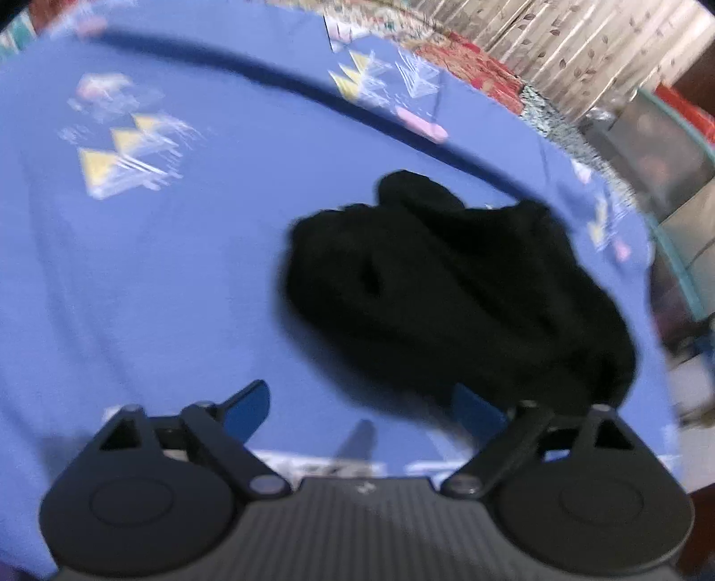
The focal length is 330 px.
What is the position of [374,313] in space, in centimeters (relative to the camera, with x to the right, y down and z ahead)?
(0.4, 0.4, 17.9)

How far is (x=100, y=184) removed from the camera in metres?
0.202

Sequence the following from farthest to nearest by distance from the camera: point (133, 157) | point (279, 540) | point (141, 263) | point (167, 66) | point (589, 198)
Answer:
point (589, 198) > point (167, 66) > point (133, 157) > point (141, 263) > point (279, 540)

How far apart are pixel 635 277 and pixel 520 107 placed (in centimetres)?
51.7

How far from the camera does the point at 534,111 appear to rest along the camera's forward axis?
1.988 ft

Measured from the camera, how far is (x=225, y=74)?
361mm

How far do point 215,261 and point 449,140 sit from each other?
40.5cm

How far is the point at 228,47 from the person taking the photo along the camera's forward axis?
0.347 metres

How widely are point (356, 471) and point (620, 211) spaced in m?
0.884

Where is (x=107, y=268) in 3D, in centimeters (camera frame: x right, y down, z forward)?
(-18.1, -2.7, 17.9)

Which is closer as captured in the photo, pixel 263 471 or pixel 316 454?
pixel 263 471

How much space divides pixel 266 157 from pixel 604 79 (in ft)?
4.909

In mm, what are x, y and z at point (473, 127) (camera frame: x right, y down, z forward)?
(183, -306, 485)

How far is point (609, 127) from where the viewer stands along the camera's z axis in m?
0.971

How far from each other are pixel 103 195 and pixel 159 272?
100 millimetres

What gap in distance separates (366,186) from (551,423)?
0.331 m

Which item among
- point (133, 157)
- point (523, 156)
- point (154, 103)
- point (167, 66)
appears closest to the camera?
point (133, 157)

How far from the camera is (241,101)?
0.343 meters

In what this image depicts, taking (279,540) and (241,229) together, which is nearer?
(279,540)

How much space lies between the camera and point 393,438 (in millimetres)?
228

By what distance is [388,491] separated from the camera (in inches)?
2.26

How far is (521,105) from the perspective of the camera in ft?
1.879

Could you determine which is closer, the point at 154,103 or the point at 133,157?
the point at 133,157
